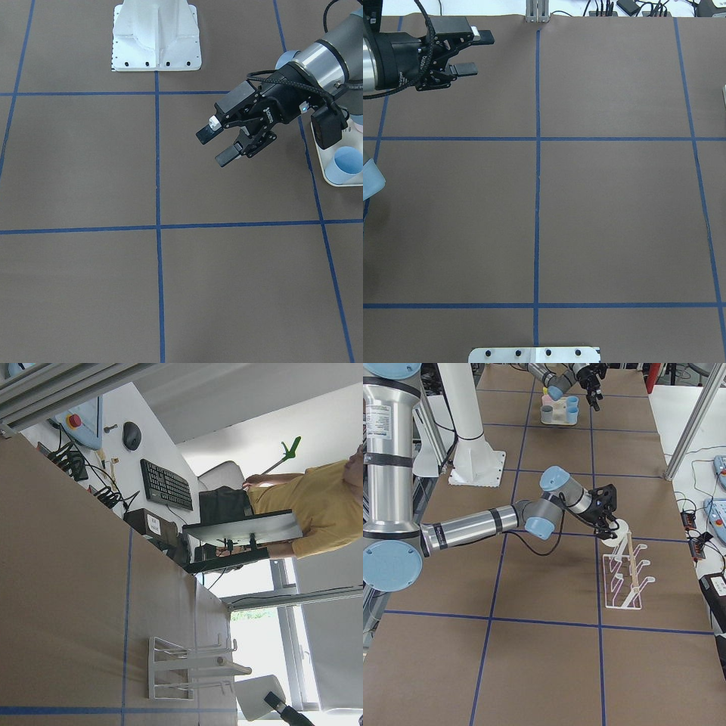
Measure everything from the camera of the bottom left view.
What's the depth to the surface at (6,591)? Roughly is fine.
Its depth is about 0.46 m.
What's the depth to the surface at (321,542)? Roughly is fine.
Its depth is about 1.59 m.
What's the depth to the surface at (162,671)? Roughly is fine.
Its depth is about 0.84 m.
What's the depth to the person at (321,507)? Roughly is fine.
Its depth is about 1.60 m.
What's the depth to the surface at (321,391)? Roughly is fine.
Its depth is about 2.11 m.
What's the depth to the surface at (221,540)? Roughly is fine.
Its depth is about 1.27 m.
